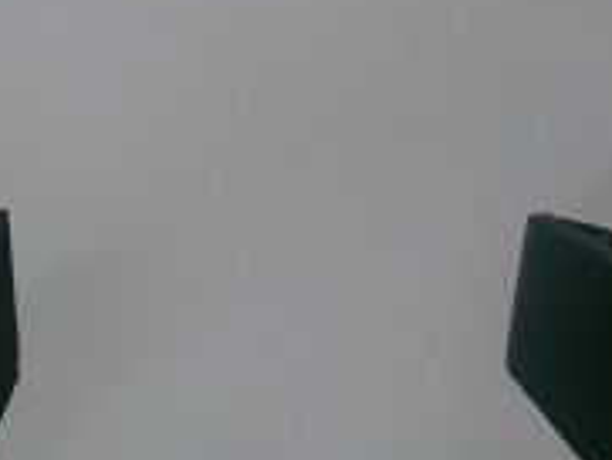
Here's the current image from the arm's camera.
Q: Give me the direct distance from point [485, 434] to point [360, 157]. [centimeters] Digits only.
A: 11.8
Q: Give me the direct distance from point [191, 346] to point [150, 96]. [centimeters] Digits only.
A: 10.9
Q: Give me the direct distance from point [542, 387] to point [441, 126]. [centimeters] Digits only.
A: 24.4
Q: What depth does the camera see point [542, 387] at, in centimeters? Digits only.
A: 10.1
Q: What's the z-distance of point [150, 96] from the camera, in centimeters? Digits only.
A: 28.7
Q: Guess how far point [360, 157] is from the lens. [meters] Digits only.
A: 0.307
